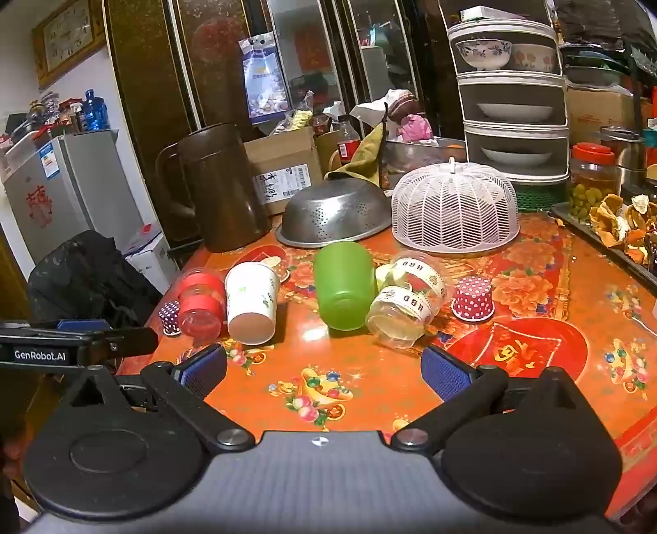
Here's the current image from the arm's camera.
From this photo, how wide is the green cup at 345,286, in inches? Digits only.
2.5

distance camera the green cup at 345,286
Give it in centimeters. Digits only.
31.0

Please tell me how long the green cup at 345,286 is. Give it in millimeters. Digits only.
101

